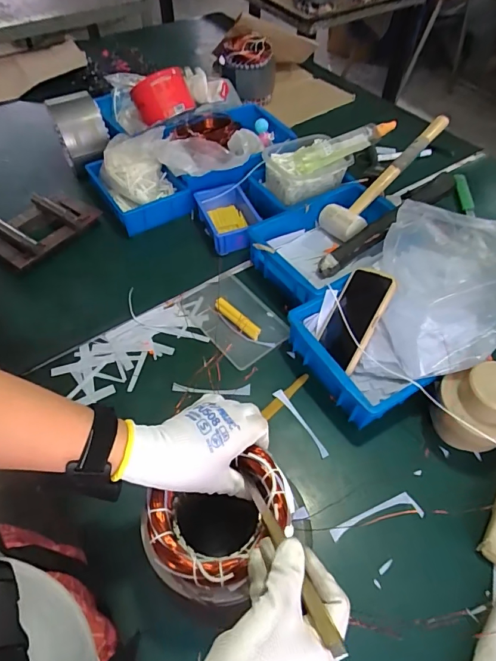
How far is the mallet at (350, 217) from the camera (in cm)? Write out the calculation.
Opposite edges: (319, 227), (449, 121)
Physical size ≈ 31.8 cm
Size in pixels = √((449 - 319)² + (227 - 121)²) = 168 px
Focal length ≈ 420 px
Depth = focal length × physical size / size in pixels = 420 × 31.8 / 168 = 79.5 cm
